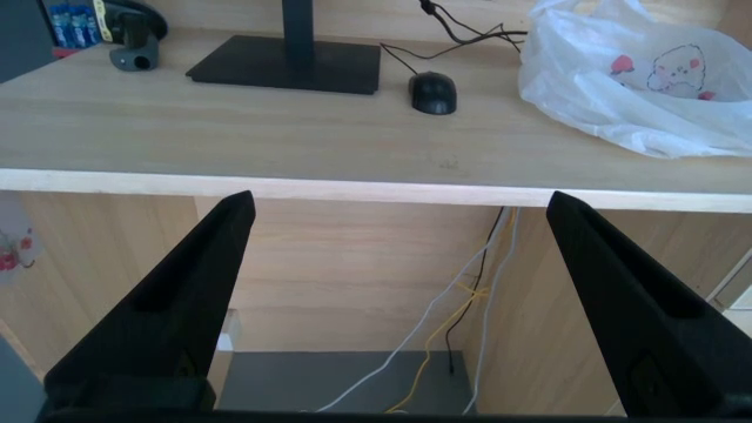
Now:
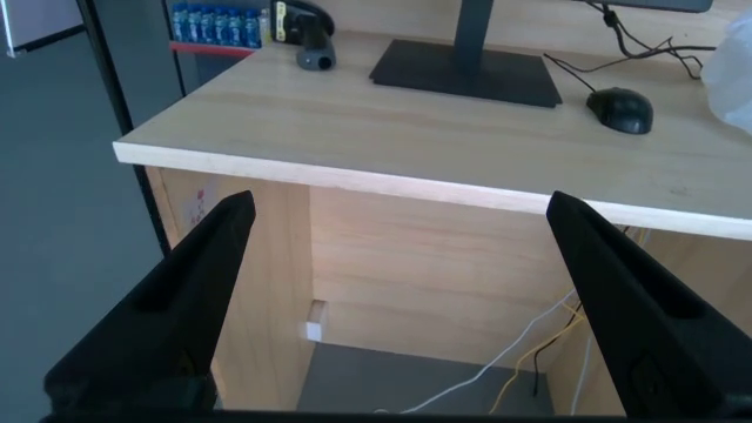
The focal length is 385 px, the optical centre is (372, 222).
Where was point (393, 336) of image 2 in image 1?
[307, 335]
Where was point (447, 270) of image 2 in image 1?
[346, 263]
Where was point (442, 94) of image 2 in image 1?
[259, 87]
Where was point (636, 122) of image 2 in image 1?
[438, 104]
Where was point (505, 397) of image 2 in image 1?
[421, 380]
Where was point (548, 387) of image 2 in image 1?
[464, 364]
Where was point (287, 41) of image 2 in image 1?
[114, 41]
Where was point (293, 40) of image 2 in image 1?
[117, 40]
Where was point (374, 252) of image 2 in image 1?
[270, 252]
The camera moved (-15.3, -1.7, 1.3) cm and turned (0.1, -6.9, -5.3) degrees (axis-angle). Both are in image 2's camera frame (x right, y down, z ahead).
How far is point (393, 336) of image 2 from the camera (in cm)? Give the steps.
Match in image 1: (307, 335)
Lens distortion: small
Corrected for the turn = (307, 335) rotated by (-0.1, 6.9, 5.3) degrees = (344, 330)
Shift in x = 344 − 393 = -49 px
Pixels from centre = 344 − 372 = -28 px
Depth = (focal length × move right − pixels from centre × move ahead) ÷ shift = (385 × (-15.3) − (-28) × 1.3) ÷ (-49) = (-5890.5 − (-36.4)) ÷ (-49) = -5854.1 ÷ (-49) = 119.5 cm
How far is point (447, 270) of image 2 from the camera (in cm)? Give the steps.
Match in image 1: (346, 263)
Lens distortion: small
Corrected for the turn = (346, 263) rotated by (-0.1, 6.9, 5.3) degrees = (389, 263)
Shift in x = 389 − 447 = -58 px
Pixels from centre = 389 − 372 = 17 px
Depth = (focal length × move right − pixels from centre × move ahead) ÷ shift = (385 × (-15.3) − 17 × 1.3) ÷ (-58) = (-5890.5 − 22.1) ÷ (-58) = -5912.6 ÷ (-58) = 101.9 cm
